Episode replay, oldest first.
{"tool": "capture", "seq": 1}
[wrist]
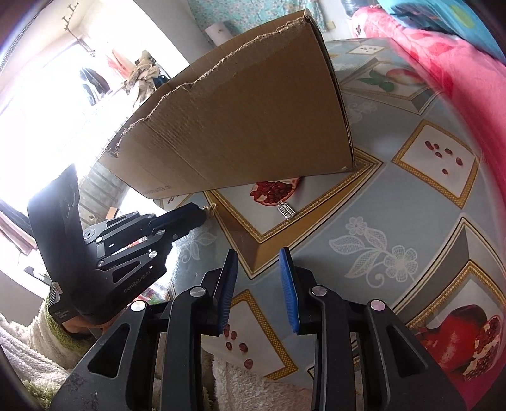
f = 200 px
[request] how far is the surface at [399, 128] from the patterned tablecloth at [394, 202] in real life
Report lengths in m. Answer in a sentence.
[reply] The patterned tablecloth at [394, 202] and the surface at [399, 128] sit about 0.078 meters from each other.
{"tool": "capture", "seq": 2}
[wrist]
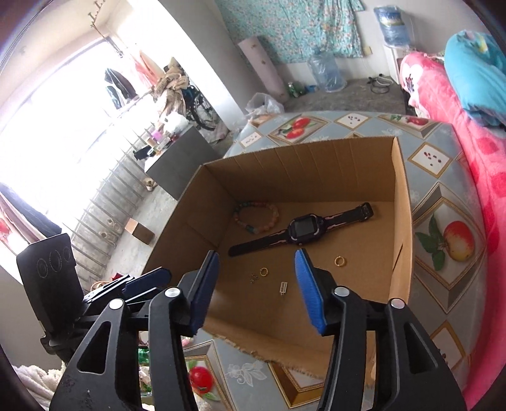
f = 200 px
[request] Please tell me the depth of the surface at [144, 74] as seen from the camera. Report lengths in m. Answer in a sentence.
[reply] The surface at [144, 74] lies at roughly 1.592 meters from the camera.
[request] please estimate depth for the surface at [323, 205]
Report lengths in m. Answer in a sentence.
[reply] The camera is separated from the surface at [323, 205] by 0.289 meters.
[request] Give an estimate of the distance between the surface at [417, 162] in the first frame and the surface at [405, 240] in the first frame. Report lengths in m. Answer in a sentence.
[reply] The surface at [417, 162] in the first frame and the surface at [405, 240] in the first frame are 0.064 meters apart.
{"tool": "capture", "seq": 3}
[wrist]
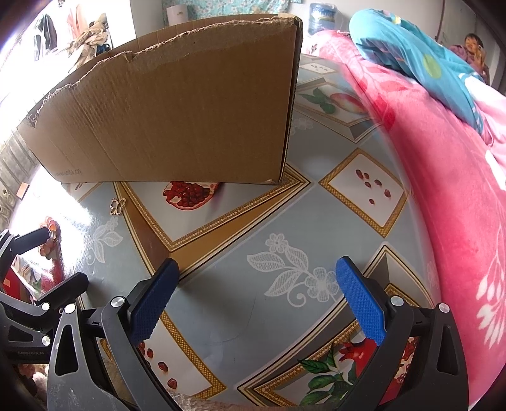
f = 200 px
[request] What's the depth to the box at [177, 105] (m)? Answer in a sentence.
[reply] The distance between the lens and the box at [177, 105] is 0.086 meters.
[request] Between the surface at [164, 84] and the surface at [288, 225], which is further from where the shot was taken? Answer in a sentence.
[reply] Comparing the surface at [288, 225] with the surface at [164, 84], the object at greater depth is the surface at [288, 225].
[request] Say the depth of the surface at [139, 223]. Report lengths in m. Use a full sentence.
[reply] The distance from the camera to the surface at [139, 223] comes out to 0.128 meters.
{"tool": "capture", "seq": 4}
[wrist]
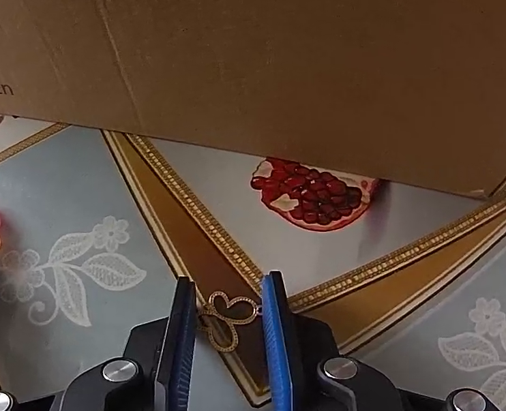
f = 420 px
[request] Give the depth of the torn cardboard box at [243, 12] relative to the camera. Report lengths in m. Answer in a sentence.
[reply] In camera coordinates, the torn cardboard box at [243, 12] has a depth of 0.099 meters.
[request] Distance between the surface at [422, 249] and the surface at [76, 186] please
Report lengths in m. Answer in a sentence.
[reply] The vector from the surface at [422, 249] to the surface at [76, 186] has a length of 0.130 meters.
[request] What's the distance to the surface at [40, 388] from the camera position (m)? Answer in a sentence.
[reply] In camera coordinates, the surface at [40, 388] has a depth of 0.113 meters.
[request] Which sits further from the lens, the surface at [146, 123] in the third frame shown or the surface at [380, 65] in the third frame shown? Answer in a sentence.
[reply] Ranking the surface at [380, 65] in the third frame shown and the surface at [146, 123] in the third frame shown by depth, the farther comes out as the surface at [380, 65] in the third frame shown.
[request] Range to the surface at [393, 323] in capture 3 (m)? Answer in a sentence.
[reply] In camera coordinates, the surface at [393, 323] in capture 3 has a depth of 0.050 meters.
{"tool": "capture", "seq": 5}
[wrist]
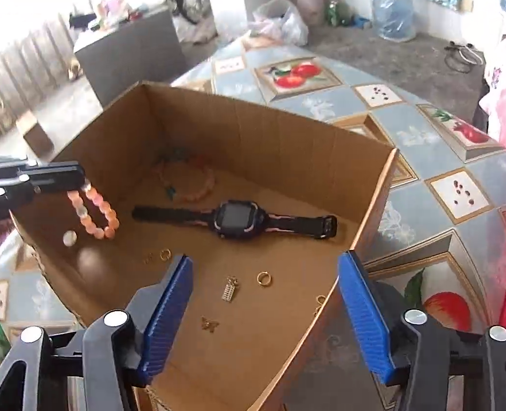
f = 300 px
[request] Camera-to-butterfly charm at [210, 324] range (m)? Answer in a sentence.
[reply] As far as I can tell, the butterfly charm at [210, 324] is 0.241 meters from the camera.
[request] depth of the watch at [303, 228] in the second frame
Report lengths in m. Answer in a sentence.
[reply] The watch at [303, 228] in the second frame lies at roughly 0.267 meters from the camera.
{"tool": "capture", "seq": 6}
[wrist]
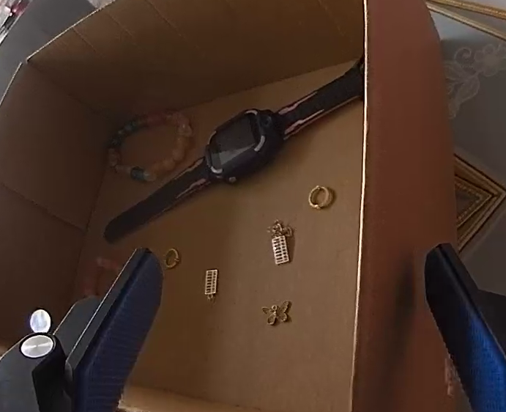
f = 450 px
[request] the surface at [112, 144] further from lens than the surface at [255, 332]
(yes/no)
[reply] yes
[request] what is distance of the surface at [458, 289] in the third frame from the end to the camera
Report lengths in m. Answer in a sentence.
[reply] The distance from the camera to the surface at [458, 289] in the third frame from the end is 0.126 meters.
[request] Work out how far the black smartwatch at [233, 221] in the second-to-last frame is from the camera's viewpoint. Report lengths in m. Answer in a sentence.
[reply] The camera depth at the black smartwatch at [233, 221] in the second-to-last frame is 0.287 meters.
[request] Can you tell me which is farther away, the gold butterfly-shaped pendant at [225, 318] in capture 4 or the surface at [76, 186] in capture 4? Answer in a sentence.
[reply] Of the gold butterfly-shaped pendant at [225, 318] in capture 4 and the surface at [76, 186] in capture 4, the one farther from the camera is the surface at [76, 186] in capture 4.
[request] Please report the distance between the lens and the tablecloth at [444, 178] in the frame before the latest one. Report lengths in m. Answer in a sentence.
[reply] The distance from the camera to the tablecloth at [444, 178] in the frame before the latest one comes out to 0.280 meters.
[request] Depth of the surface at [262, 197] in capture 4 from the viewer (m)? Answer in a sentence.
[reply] The camera sees the surface at [262, 197] in capture 4 at a depth of 0.147 meters.
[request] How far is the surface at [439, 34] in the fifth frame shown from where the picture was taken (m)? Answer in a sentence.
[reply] The image puts the surface at [439, 34] in the fifth frame shown at a depth of 1.416 meters.
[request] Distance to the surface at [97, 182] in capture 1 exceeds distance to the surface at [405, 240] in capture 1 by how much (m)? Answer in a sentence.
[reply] Compared with the surface at [405, 240] in capture 1, the surface at [97, 182] in capture 1 is farther from the lens by 1.659 meters.
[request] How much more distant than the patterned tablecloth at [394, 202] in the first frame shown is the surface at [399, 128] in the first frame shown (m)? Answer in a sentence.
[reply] Behind the patterned tablecloth at [394, 202] in the first frame shown, at a greater camera distance, sits the surface at [399, 128] in the first frame shown, by 0.022 meters.
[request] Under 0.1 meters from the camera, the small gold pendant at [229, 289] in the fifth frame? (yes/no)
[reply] no
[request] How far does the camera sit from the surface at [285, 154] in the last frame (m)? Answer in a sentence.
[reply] The surface at [285, 154] in the last frame has a depth from the camera of 0.259 meters.
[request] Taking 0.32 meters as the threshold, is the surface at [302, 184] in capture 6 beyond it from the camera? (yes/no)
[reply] no
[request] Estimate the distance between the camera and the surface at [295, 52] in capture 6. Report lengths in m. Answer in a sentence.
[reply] The surface at [295, 52] in capture 6 appears at a camera distance of 0.264 meters.
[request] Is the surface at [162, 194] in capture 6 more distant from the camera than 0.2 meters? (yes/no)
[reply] yes
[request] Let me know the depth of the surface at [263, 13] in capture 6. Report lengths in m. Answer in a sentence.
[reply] Along the camera's viewing axis, the surface at [263, 13] in capture 6 is 0.241 meters out.
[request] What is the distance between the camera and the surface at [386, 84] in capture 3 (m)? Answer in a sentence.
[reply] From where the picture was taken, the surface at [386, 84] in capture 3 is about 0.233 meters away.
